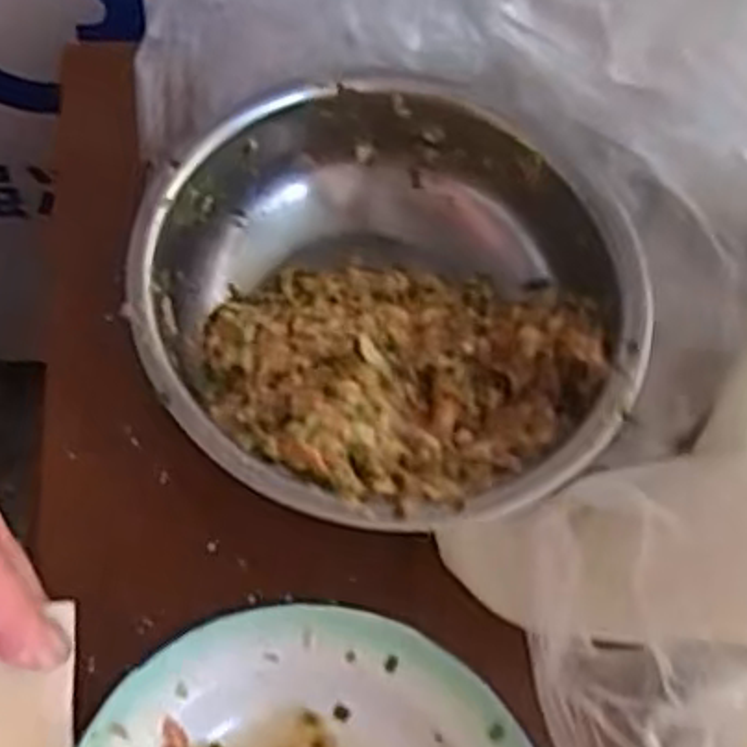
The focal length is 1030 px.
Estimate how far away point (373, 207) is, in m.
0.40
